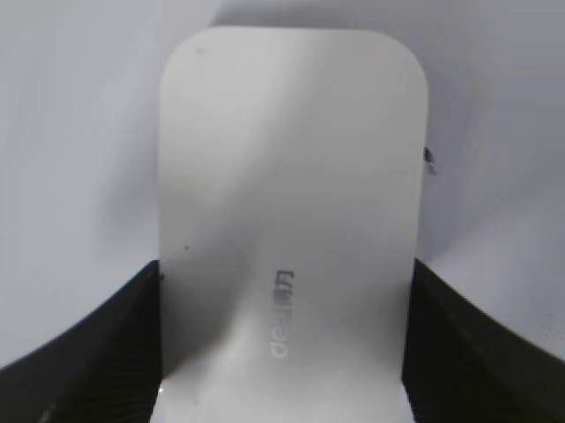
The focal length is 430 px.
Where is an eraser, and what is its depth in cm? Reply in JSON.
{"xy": [292, 177], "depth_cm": 9.8}
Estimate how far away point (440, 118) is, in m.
0.132
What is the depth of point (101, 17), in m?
0.129
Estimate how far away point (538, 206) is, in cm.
13.8
